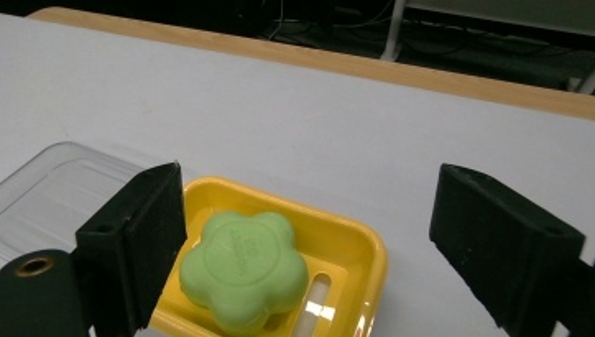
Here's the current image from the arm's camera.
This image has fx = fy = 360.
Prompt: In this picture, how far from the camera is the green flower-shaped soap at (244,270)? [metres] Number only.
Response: 0.168

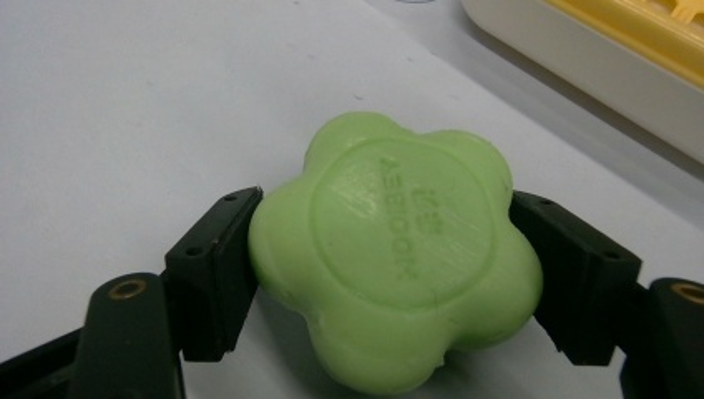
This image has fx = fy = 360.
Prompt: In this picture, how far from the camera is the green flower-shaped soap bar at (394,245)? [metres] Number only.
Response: 0.072

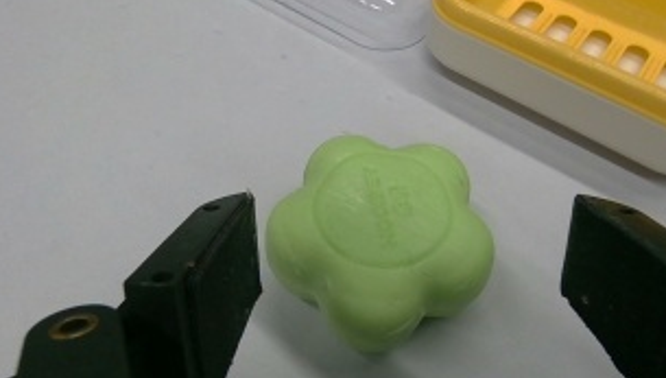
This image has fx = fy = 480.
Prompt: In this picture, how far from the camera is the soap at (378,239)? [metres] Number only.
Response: 0.124

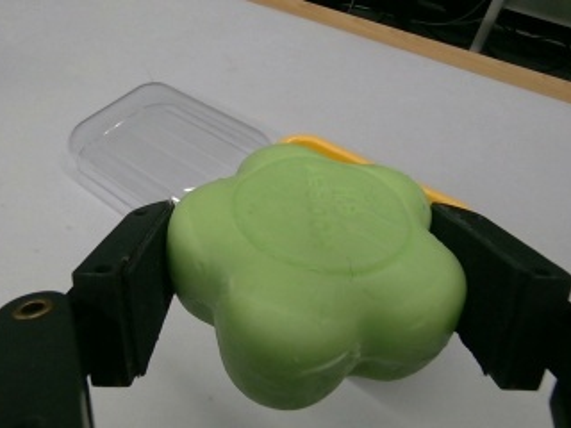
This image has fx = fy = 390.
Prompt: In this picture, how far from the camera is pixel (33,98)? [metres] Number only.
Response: 0.315

